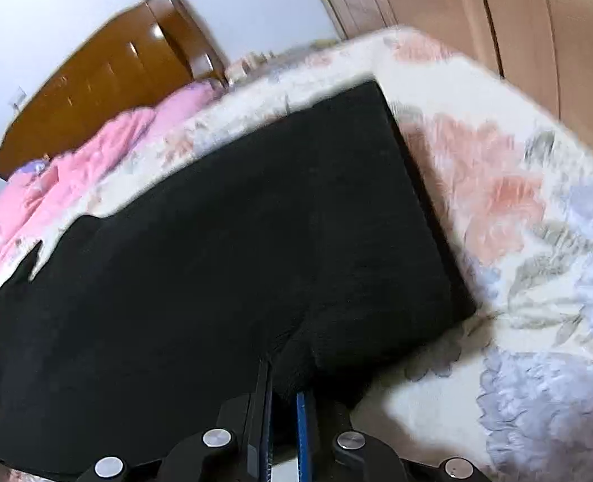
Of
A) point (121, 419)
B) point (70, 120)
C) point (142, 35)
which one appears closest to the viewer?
point (121, 419)

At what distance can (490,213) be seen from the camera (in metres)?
0.160

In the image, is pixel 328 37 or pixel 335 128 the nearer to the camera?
pixel 335 128

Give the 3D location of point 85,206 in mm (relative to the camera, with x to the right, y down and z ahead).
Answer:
(-381, -76, 544)

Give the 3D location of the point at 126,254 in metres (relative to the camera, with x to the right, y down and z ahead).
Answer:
(-0.138, 0.007, 0.257)

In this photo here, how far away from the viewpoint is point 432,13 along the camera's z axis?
32.0 cm

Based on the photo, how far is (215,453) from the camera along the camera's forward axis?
6.5 cm

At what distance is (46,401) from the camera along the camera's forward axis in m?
0.205

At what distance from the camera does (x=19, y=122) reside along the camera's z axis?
1664mm

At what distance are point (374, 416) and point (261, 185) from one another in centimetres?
16.0

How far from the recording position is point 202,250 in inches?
8.60

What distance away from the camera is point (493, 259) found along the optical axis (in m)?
0.143

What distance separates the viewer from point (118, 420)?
164mm

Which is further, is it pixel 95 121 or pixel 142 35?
pixel 95 121

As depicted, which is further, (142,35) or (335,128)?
(142,35)

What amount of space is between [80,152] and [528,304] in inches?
71.55

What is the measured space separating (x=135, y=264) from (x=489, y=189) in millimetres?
248

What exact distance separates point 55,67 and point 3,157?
0.828m

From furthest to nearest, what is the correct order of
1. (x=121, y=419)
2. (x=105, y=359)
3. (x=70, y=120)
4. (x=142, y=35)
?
(x=70, y=120)
(x=142, y=35)
(x=105, y=359)
(x=121, y=419)

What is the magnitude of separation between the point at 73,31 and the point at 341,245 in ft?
7.170

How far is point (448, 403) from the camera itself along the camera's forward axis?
11.1cm

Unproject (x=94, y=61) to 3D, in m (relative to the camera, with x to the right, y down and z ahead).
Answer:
(-1.083, -1.038, 1.482)

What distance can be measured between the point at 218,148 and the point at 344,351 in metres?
0.225
